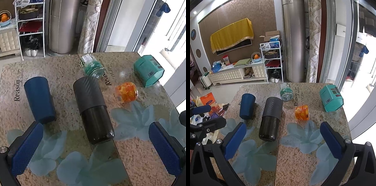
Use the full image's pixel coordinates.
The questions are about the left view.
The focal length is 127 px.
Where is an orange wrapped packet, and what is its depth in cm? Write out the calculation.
Pixel: (126, 93)
Edges: (123, 82), (130, 101)
Size in pixels = √((130 - 123)² + (101 - 82)²) = 20 px
True size ≈ 6.2 cm
Distance = focal length × true size / size in pixels = 127 × 6.2 / 20 = 39.4 cm
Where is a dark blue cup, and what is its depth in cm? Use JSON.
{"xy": [40, 100], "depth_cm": 28.8}
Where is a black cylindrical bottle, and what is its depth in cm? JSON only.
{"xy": [93, 110], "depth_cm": 29.7}
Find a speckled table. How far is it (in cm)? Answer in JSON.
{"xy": [141, 155], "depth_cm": 31.2}
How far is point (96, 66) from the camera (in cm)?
40.5
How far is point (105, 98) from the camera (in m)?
0.412
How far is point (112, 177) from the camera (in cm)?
26.1
